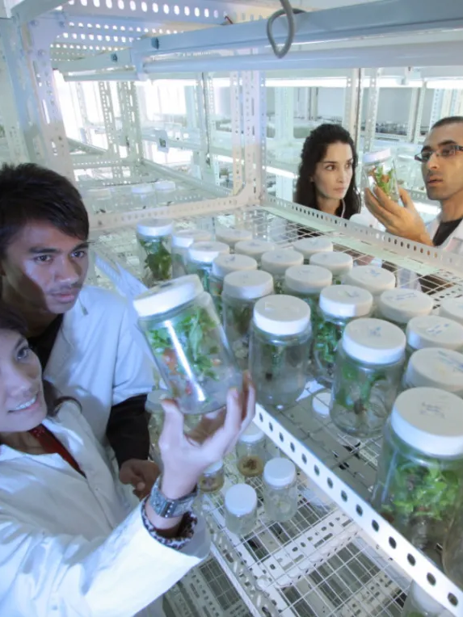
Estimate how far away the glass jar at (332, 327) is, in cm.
70.4
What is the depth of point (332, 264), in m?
0.88
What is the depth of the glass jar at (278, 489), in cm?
107.8
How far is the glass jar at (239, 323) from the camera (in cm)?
76.9
